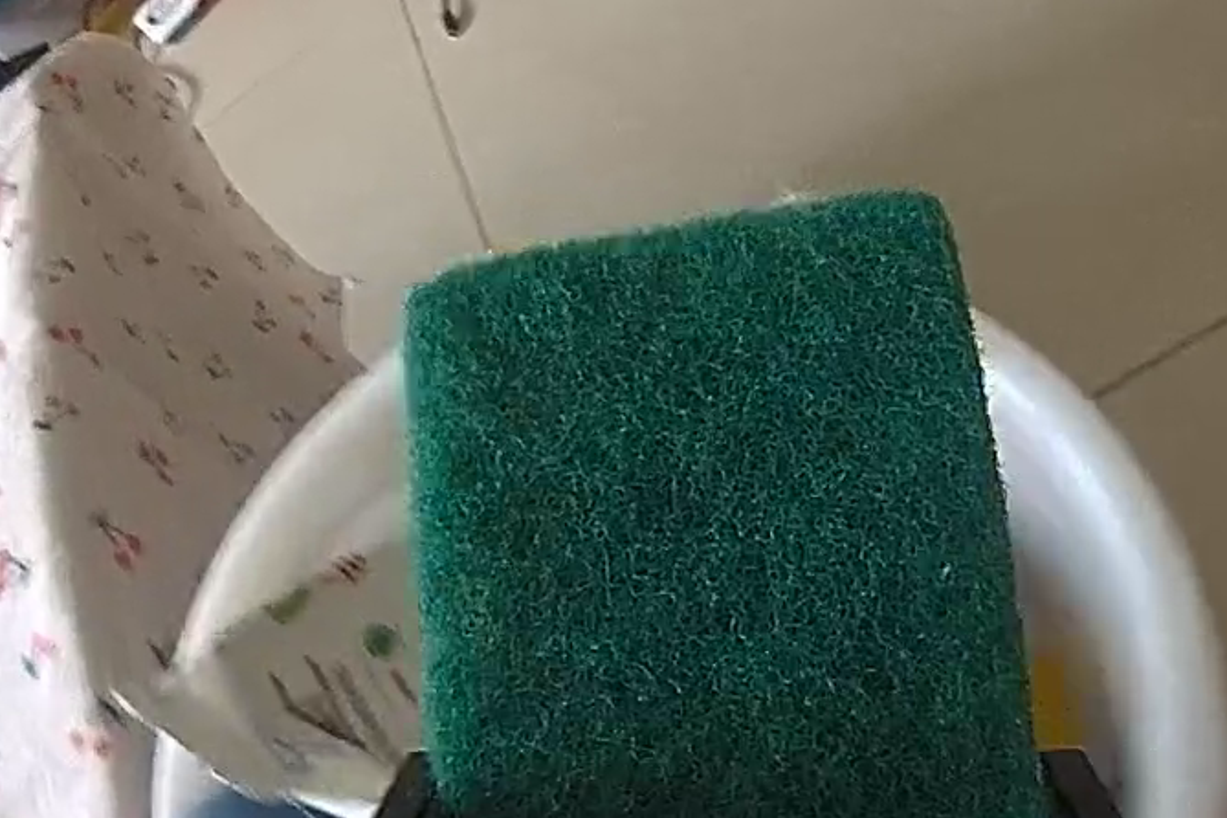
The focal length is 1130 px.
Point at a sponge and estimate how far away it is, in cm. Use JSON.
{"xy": [716, 574], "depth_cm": 10.2}
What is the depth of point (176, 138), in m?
0.402
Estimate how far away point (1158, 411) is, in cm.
48.0
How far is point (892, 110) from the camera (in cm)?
58.9
